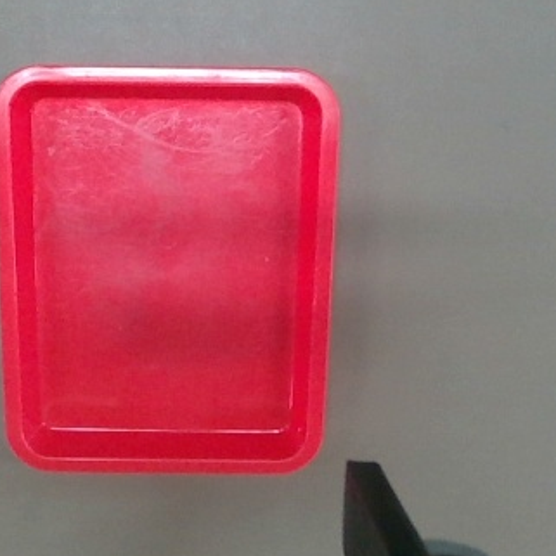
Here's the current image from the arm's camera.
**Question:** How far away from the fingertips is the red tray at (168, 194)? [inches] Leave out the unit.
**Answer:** 15.5

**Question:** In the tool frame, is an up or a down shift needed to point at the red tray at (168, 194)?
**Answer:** up

